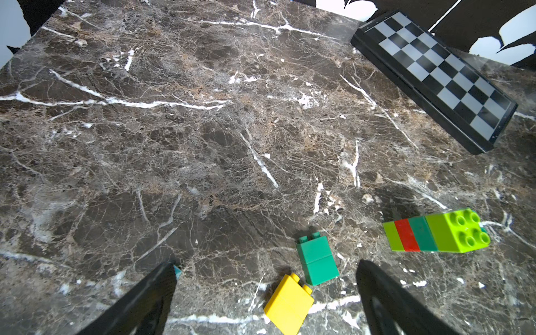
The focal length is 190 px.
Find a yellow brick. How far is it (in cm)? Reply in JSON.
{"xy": [291, 301], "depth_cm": 17.9}
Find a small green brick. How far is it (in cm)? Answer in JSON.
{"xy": [458, 234], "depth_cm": 16.6}
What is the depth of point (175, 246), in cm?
19.5
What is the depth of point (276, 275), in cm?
20.0
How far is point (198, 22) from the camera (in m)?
0.326
